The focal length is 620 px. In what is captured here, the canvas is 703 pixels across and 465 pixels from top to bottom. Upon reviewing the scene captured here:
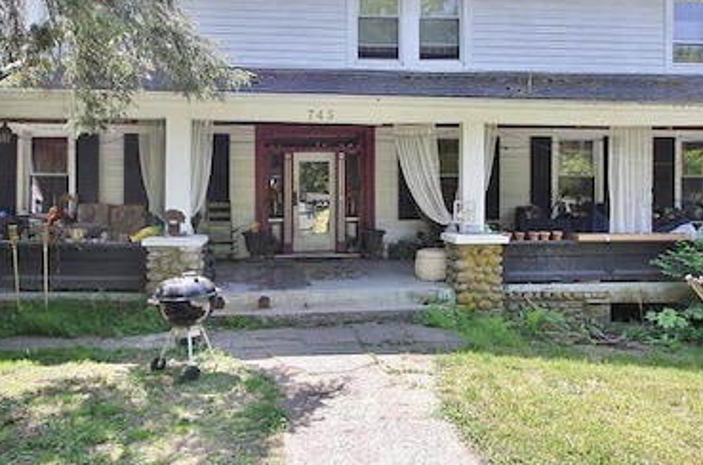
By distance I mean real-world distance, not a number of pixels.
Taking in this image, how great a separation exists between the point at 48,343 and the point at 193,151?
307 centimetres

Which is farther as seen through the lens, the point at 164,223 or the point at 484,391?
the point at 164,223

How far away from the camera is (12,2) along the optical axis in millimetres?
6036

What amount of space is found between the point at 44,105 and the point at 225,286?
10.8 feet

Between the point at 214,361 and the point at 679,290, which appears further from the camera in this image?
the point at 679,290

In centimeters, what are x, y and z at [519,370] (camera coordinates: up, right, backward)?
(-132, 162, -619)

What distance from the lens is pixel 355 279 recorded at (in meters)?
9.22

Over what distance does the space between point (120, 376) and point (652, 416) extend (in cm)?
458

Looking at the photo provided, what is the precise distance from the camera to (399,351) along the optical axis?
6.84 meters

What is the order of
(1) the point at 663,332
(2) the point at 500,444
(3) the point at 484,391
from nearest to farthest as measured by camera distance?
(2) the point at 500,444
(3) the point at 484,391
(1) the point at 663,332

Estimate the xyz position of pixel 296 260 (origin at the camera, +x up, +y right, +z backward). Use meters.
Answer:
(-0.47, -0.99, -11.03)

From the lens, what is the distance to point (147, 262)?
7908 mm

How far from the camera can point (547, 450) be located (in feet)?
14.2

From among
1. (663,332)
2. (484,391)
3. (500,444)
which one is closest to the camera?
(500,444)

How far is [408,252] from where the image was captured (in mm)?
11384

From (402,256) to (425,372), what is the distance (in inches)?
210

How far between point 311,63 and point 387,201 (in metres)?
3.13

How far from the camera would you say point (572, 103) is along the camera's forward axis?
27.0 feet

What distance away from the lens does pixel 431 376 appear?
5.95 metres

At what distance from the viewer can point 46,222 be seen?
921 centimetres

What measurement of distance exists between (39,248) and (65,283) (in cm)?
56

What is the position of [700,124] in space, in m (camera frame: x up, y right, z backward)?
(1.54, 4.91, -8.78)
